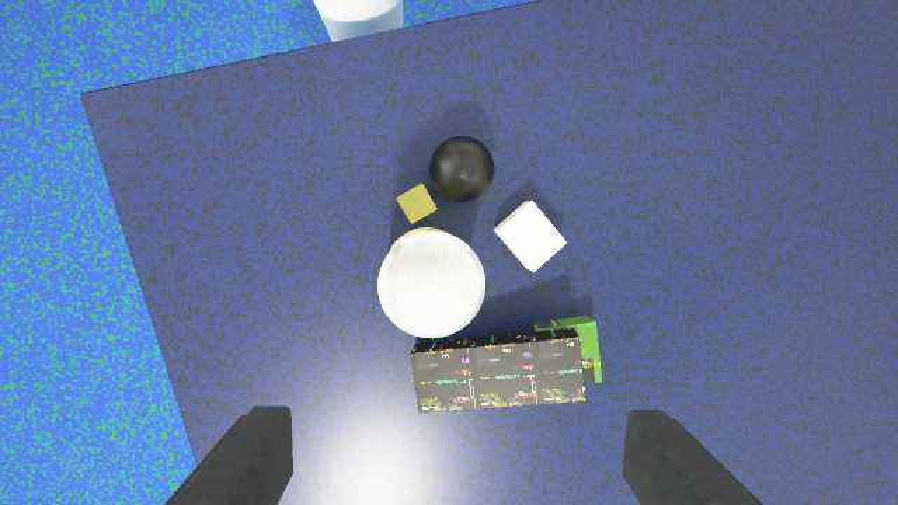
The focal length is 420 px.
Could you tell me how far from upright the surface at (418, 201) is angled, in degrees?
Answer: Approx. 90 deg.
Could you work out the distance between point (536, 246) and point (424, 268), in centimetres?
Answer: Approx. 13.4 cm.
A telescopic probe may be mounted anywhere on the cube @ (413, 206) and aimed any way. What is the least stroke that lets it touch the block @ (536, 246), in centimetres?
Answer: Approx. 5.7 cm.
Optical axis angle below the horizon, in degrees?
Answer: Approx. 83 deg.
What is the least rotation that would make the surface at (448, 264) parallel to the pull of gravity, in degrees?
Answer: Approx. 90 deg.
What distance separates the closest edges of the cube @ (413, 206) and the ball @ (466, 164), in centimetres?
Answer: Approx. 0.7 cm.
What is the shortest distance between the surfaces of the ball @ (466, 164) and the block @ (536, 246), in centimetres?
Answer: Approx. 3.4 cm.
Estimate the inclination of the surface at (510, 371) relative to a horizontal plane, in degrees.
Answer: Approx. 12 deg.
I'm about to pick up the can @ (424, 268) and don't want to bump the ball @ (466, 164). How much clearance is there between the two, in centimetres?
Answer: Approx. 2.7 cm.
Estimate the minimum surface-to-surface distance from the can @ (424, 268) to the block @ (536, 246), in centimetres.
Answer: Approx. 3.4 cm.
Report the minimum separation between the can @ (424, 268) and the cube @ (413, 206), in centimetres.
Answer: Approx. 0.5 cm.
